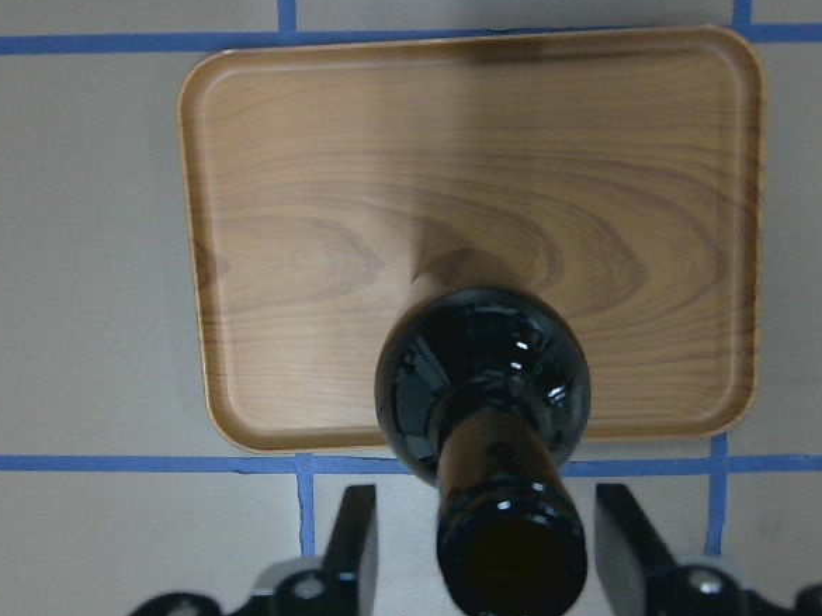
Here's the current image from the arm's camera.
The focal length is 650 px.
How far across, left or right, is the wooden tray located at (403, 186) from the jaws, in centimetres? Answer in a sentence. The horizontal offset in the image from the tool tip to the wooden tray located at (403, 186) is 3 cm left.
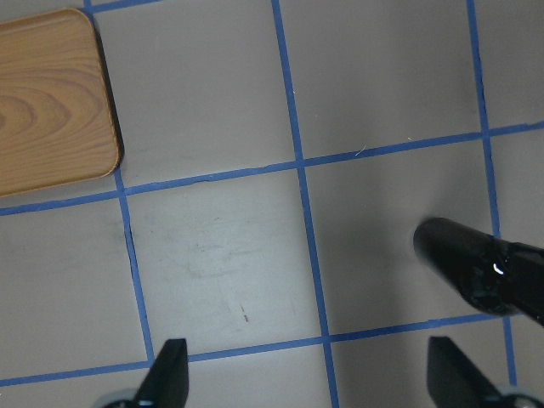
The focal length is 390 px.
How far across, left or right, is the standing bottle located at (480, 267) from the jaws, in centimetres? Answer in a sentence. The horizontal offset in the image from the tool tip to the standing bottle located at (480, 267) is 17 cm right.
